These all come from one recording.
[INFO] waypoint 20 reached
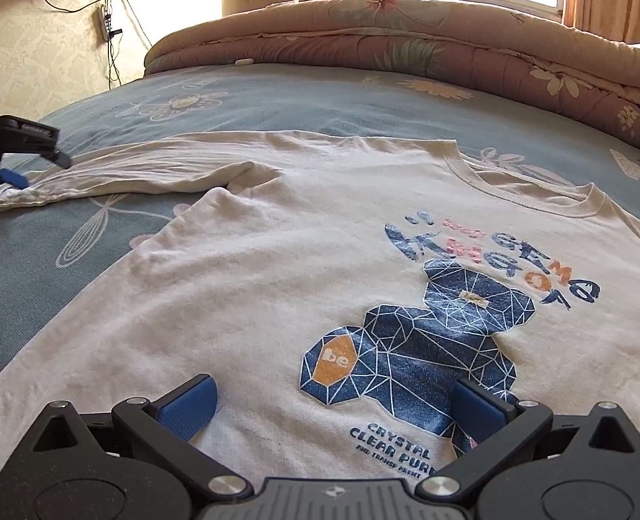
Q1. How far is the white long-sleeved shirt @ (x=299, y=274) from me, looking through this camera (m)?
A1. 0.202m.

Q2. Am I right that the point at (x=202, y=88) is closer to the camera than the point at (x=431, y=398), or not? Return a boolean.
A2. False

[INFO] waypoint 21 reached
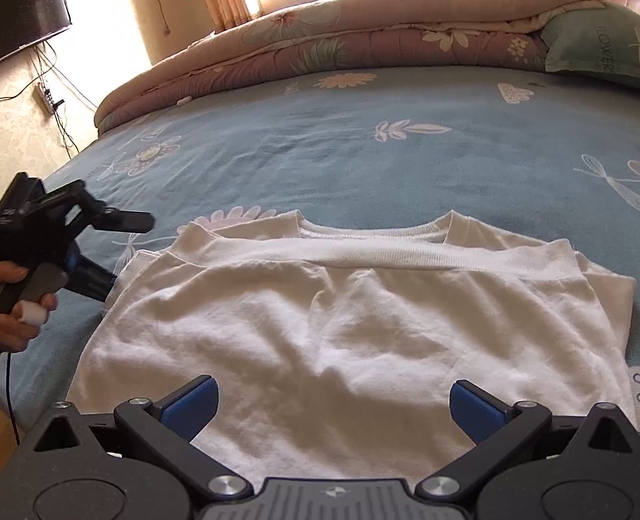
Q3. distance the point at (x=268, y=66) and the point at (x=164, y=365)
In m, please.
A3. 0.958m.

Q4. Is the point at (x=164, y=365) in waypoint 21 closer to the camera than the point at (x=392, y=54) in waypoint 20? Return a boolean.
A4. True

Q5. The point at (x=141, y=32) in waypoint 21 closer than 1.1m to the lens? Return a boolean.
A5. False

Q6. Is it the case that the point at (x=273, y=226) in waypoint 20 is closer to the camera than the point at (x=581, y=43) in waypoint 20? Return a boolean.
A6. True

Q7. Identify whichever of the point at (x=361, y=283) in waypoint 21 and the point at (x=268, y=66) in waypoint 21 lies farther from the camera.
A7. The point at (x=268, y=66) in waypoint 21.

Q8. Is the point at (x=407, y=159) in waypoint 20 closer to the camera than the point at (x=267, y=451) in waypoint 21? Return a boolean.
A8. False

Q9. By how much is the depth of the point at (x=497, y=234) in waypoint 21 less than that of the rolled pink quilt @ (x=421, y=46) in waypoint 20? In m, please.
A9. 0.453m.

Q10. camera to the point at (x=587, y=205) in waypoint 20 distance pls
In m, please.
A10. 0.270m.

